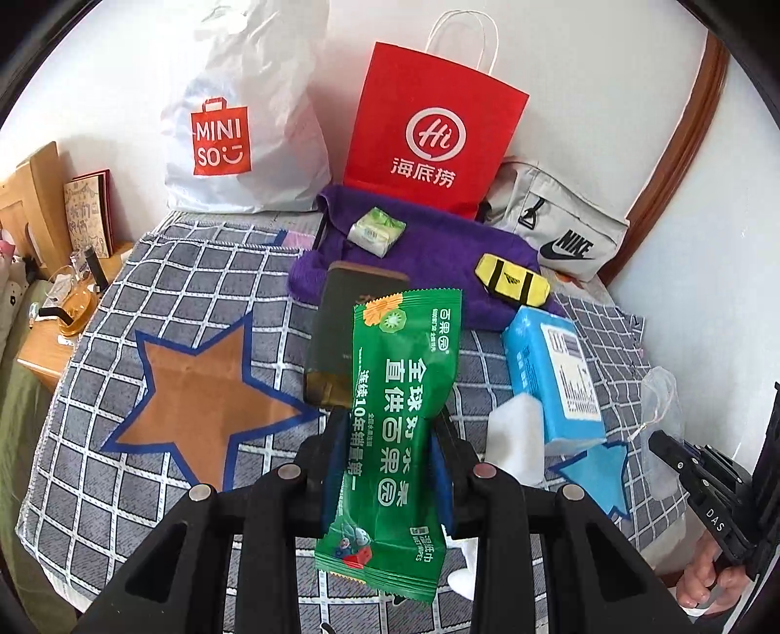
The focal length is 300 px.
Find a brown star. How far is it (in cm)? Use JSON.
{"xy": [205, 395], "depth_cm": 21.9}
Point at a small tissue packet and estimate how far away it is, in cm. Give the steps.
Pixel: (378, 232)
Opposite edges: (357, 220), (395, 242)
Apparent span = sqrt((395 - 357)**2 + (242 - 220)**2) = 44 px
True span ~ 5.7 cm
Depth = focal length * true span / apparent span = 300 * 5.7 / 44 = 38.9 cm
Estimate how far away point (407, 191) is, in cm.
42.3
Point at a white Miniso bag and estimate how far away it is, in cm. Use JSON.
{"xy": [234, 132], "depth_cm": 24.9}
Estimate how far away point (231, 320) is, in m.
0.271
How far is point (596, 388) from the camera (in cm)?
34.5
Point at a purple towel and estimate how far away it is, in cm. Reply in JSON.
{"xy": [429, 244], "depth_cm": 42.6}
